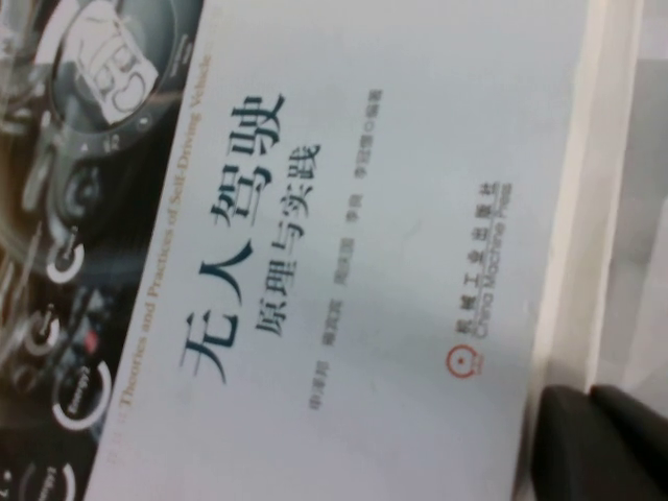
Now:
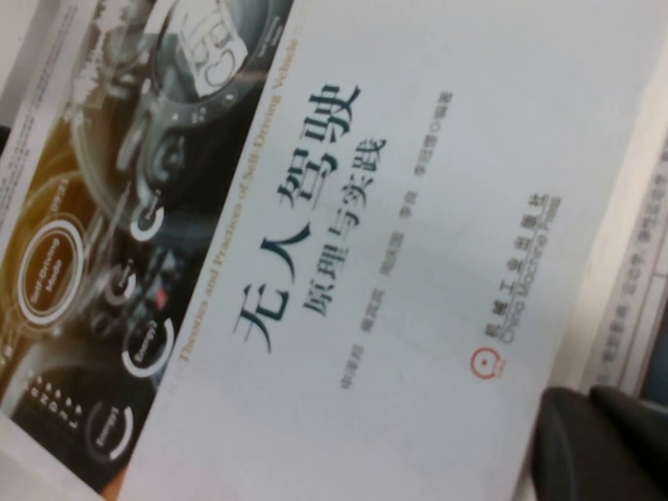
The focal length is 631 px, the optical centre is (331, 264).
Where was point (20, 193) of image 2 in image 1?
out of view
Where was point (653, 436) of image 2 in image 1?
on the gripper
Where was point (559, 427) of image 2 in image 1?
on the gripper
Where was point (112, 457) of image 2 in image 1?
out of view
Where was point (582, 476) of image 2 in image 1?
on the gripper
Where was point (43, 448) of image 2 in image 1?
out of view
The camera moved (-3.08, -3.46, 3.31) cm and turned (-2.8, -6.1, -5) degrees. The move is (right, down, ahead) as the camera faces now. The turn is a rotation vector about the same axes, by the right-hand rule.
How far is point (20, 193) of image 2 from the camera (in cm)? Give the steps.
Same point in image 1: out of view, so can't triangulate
Depth by eye ≈ 23.3 cm
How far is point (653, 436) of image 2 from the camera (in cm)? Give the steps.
Same point in image 1: it moves with the camera, so can't triangulate
Depth by eye ≈ 9.4 cm
